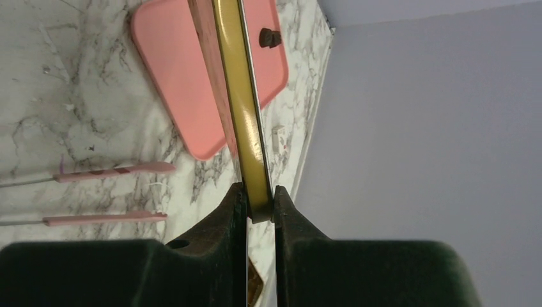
Prompt: From the viewpoint of this shot, is point (407, 70) under 100 cm away?
Response: yes

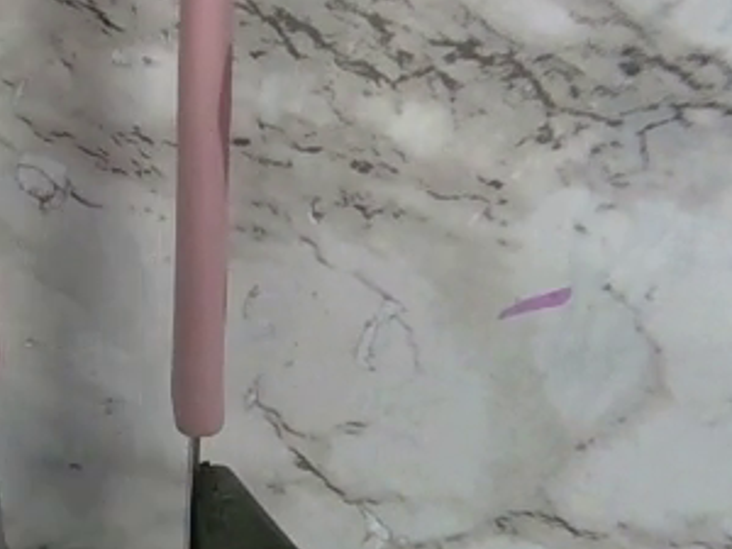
Prompt: From the viewpoint of this shot, is point (479, 247) under 7 cm away?
Response: no

